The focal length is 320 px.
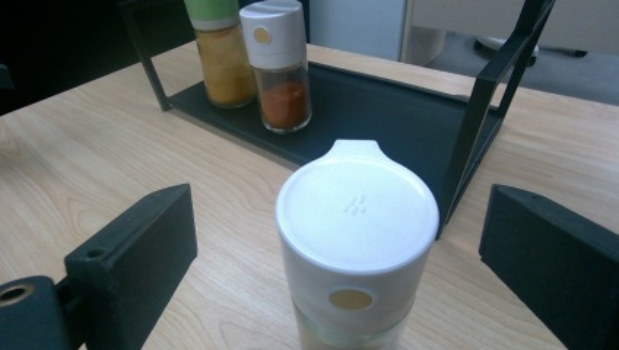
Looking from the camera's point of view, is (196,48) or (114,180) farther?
(196,48)

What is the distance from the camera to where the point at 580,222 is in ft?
0.239

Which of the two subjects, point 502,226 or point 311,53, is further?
point 311,53

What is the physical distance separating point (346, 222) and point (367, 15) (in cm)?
179.4

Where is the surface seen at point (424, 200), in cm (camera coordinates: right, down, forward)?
(4.2, 0.9, 11.6)

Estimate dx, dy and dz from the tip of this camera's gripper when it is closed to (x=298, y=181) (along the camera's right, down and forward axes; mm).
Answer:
(-13, -6, 15)

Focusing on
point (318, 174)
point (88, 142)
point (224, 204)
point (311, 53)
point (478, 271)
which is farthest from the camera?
point (311, 53)

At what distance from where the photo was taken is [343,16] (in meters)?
1.734

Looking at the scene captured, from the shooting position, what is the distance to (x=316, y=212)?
4.54 inches

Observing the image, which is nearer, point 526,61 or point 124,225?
point 124,225

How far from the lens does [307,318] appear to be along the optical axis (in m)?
0.137

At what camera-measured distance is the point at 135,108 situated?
46.2cm

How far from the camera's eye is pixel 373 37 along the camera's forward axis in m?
1.711

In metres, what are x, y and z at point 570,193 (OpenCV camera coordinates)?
(0.236, 0.015, 0.284)

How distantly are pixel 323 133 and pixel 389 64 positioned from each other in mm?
236

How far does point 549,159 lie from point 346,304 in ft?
1.051

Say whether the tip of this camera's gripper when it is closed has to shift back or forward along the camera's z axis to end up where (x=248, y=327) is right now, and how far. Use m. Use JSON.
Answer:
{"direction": "forward", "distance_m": 0.103}

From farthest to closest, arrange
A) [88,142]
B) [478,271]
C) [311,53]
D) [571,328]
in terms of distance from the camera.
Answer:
[311,53] > [88,142] > [478,271] > [571,328]

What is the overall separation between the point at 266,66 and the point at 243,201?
13.2 cm

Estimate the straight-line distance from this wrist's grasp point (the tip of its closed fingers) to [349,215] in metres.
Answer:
0.008

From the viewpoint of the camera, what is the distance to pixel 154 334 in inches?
8.54

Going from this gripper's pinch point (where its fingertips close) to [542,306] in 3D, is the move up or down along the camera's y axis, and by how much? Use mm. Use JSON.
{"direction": "down", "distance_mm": 23}

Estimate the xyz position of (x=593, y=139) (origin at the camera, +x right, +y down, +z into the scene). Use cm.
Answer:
(30.7, -4.0, 34.0)

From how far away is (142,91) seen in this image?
1.662ft

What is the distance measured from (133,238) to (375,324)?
9.5cm

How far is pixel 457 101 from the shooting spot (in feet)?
1.284

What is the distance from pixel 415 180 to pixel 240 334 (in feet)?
0.535
